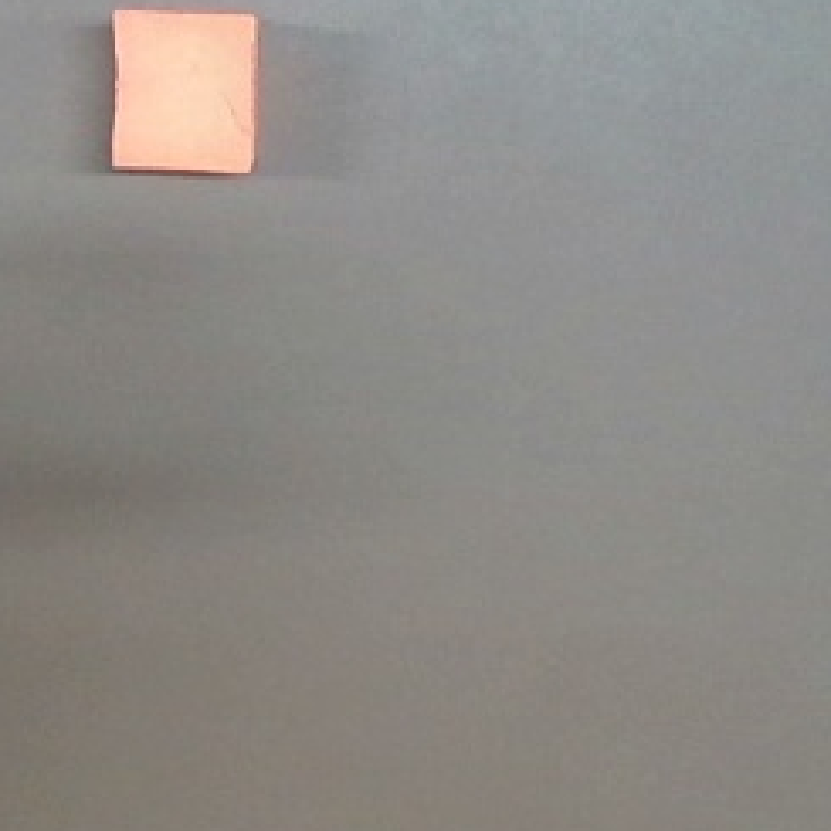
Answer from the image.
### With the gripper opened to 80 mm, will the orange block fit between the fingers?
yes

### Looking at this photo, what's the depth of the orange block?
571 mm

